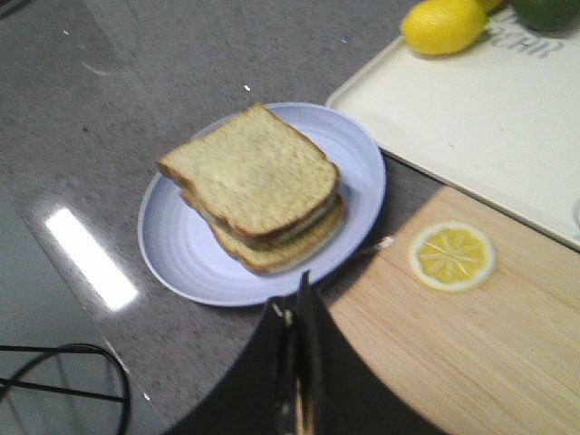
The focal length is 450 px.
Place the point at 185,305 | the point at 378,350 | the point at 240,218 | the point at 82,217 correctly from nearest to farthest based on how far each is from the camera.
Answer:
the point at 378,350, the point at 240,218, the point at 185,305, the point at 82,217

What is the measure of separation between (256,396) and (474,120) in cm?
40.5

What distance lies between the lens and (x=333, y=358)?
82 mm

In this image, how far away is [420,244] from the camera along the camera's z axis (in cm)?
33.6

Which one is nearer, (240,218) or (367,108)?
(240,218)

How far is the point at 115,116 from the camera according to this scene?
57.1 cm

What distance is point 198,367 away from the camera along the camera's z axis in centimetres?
34.5

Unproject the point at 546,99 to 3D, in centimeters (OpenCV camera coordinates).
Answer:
(23.6, -9.8, 41.1)

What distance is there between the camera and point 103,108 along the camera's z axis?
1.932 ft

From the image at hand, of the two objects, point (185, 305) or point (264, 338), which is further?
point (185, 305)

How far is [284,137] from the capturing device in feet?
1.289

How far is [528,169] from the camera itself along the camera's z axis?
0.371 m

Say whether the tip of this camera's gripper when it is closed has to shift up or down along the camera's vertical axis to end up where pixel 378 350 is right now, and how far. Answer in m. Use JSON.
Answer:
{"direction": "down", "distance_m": 0.065}

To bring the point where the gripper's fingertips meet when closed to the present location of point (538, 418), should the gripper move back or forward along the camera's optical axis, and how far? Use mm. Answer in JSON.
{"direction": "forward", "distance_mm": 141}

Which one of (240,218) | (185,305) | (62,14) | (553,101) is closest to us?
(240,218)

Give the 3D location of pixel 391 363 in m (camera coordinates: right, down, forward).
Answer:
(0.068, 0.103, 0.295)

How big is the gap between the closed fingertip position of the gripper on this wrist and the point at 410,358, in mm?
205

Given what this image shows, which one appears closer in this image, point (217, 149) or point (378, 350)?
point (378, 350)

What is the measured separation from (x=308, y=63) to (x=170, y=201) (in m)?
0.238

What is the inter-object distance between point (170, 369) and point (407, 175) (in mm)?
257

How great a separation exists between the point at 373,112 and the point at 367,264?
6.99 inches

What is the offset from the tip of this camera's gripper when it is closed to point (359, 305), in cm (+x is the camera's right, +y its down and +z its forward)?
(4.9, 3.9, 20.7)

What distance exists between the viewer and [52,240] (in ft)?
1.537

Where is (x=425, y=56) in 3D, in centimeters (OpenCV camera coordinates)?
(15.0, -16.3, 48.7)

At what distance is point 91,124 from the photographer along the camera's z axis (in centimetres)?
57.5

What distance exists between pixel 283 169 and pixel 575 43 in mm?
324

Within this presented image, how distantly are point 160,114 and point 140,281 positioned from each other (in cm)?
23.0
